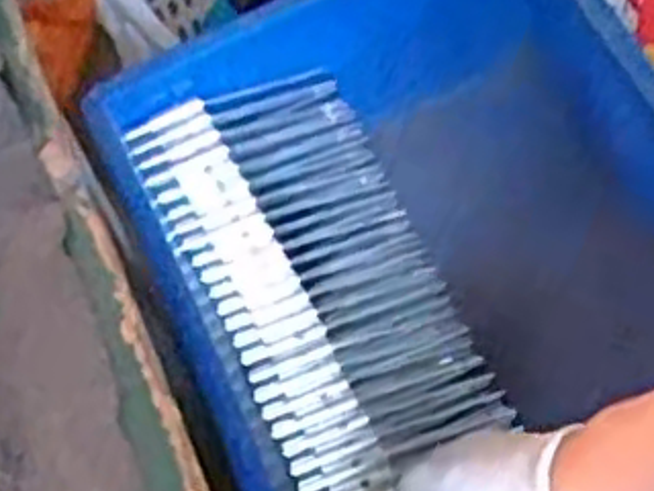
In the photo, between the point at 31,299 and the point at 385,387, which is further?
the point at 385,387

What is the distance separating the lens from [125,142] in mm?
686

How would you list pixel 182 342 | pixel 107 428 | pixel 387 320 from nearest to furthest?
pixel 107 428 < pixel 182 342 < pixel 387 320

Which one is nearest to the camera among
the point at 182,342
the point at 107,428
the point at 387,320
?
the point at 107,428

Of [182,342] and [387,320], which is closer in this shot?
[182,342]

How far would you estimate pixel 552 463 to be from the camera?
49.3cm

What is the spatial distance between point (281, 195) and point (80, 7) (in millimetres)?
332

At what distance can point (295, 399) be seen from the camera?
63.6 centimetres

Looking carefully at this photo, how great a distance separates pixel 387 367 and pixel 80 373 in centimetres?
28.4

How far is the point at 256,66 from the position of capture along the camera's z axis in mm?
703

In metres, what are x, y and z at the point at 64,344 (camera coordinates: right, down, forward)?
(-0.092, 0.035, 0.399)

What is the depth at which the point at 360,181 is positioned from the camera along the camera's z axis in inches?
28.20

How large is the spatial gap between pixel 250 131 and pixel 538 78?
0.183 m

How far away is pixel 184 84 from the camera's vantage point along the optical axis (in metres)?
0.700

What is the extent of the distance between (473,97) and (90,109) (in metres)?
0.236

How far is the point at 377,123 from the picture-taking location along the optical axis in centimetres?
72.3

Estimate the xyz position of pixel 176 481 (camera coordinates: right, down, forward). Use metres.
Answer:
(-0.049, 0.077, 0.366)

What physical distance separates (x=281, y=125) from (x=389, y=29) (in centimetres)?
8.9

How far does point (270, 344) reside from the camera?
65.5 centimetres

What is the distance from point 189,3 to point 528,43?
18.48 inches

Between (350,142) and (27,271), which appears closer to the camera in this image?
(27,271)

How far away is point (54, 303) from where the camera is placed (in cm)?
40.6

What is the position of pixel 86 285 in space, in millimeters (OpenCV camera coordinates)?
(-86, 14, 410)
